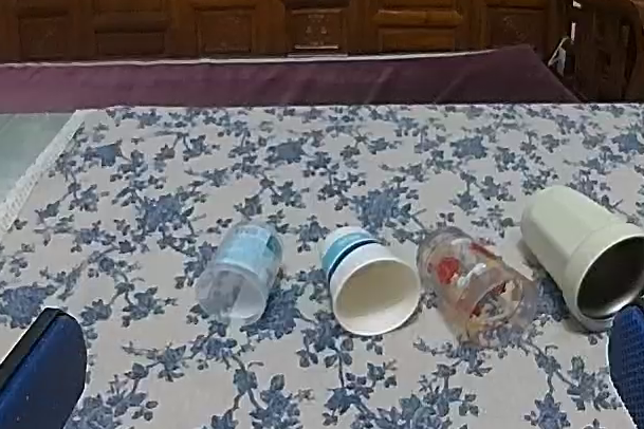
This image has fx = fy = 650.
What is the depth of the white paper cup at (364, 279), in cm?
51.0
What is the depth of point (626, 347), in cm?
10.6
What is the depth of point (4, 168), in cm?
76.6
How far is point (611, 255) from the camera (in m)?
0.529
